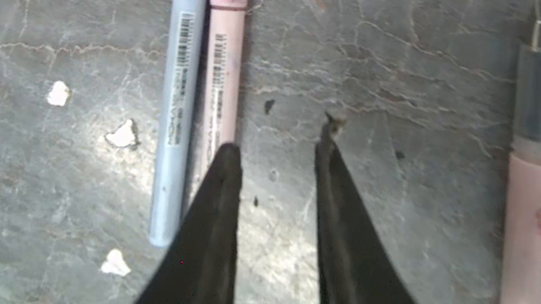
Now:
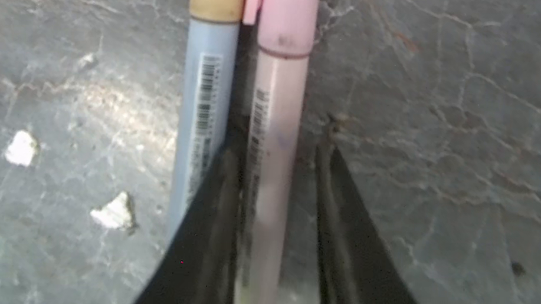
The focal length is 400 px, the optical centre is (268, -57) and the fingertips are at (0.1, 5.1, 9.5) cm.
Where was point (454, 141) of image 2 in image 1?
[353, 68]
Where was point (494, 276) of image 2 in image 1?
[384, 161]
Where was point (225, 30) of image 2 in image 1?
out of view
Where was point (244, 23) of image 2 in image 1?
out of view
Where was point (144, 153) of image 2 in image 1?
[143, 91]
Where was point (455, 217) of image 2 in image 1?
[355, 121]
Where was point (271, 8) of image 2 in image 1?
out of view
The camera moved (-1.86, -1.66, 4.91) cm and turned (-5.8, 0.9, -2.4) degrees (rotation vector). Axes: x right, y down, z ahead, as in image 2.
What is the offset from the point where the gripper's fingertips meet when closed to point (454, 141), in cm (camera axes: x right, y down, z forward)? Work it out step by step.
Match in image 1: (353, 68)
Lens distortion: small
Without the rotation = (353, 68) rotated by (5.8, -0.9, 2.4) degrees = (340, 28)
Shift in x = 340 - 454 = -114 px
Pixels from centre = 340 - 268 = 72 px
Depth = (focal length * move right - pixels from centre * move ahead) / shift = (400 * (-1.86) - 72 * 4.91) / (-114) = (-744 - 353.52) / (-114) = -1097.52 / (-114) = 9.6 cm
Right of the camera: about 4.5 cm
Down from the camera: about 4.5 cm
From the fingertips = (right, down, depth) - fingertips = (4.5, 4.5, 9.6) - (0.1, 5.1, 9.5) = (4.4, -0.6, 0.1) cm
Between the fingers? maybe
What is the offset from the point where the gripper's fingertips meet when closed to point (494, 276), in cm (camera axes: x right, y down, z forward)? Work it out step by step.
Match in image 1: (384, 161)
Lens distortion: small
Without the rotation = (384, 161) rotated by (5.8, -0.9, 2.4) degrees = (364, 115)
Shift in y = 115 - 276 = -161 px
Pixels from centre = 115 - (-57) = 172 px
Depth = (focal length * move down - pixels from centre * move ahead) / shift = (400 * (-1.66) - 172 * 4.91) / (-161) = (-664 - 844.52) / (-161) = -1508.52 / (-161) = 9.4 cm
Right of the camera: about 5.3 cm
Down from the camera: about 7.3 cm
From the fingertips = (right, down, depth) - fingertips = (5.3, 7.3, 9.4) - (0.1, 5.1, 9.5) = (5.2, 2.2, -0.1) cm
Between the fingers? no
